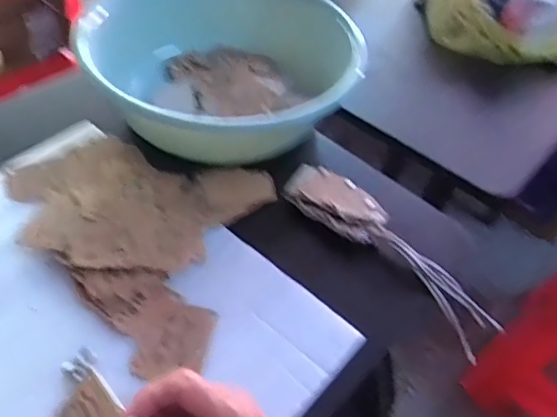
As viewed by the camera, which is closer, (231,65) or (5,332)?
(5,332)

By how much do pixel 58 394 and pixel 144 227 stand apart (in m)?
0.16

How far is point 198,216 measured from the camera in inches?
20.07

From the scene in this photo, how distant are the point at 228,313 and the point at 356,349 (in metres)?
0.11

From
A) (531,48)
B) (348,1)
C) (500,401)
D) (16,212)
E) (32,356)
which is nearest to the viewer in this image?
(32,356)

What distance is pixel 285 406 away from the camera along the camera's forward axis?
0.41 metres

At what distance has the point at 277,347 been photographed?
1.422ft

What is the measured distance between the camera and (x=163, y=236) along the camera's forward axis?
1.567 ft

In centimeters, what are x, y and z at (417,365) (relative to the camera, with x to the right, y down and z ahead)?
(31.1, 35.4, 120.5)

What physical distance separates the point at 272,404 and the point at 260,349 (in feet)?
0.14

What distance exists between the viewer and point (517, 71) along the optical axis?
80.7 cm

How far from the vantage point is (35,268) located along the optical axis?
17.92 inches

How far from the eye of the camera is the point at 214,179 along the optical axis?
0.56 m

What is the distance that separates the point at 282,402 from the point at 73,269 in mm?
204

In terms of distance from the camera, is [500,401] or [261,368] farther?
[500,401]

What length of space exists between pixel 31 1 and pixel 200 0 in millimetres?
799

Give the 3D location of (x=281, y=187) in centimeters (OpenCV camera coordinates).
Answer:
(0.3, -2.2, 55.5)

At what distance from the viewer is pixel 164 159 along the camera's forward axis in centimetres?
56.6

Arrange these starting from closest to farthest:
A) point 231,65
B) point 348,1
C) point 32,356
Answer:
point 32,356
point 231,65
point 348,1

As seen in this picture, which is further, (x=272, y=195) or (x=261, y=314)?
(x=272, y=195)

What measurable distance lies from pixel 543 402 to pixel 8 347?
1.04m

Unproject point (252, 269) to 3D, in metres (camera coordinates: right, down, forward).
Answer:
(-0.024, 0.055, 0.484)

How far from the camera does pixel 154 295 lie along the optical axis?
0.45m
